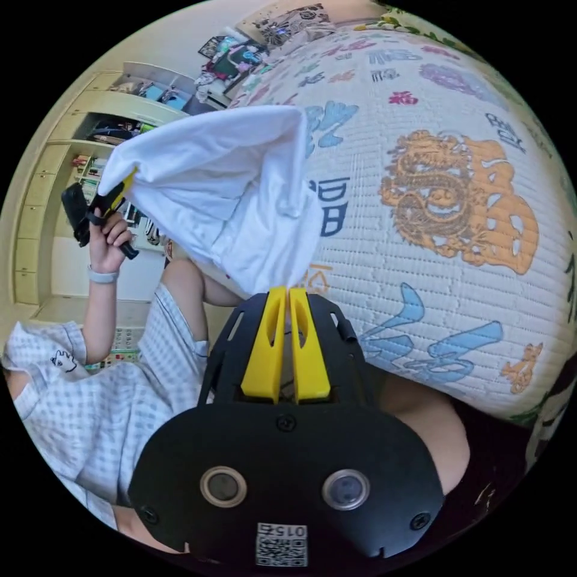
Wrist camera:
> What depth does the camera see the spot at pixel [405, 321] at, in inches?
5.5 in
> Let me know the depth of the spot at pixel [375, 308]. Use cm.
15.9 cm
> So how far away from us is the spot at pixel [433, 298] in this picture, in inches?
4.8 in
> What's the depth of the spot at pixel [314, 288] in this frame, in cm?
20.3 cm
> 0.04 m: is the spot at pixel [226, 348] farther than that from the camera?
Yes
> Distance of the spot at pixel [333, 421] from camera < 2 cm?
No
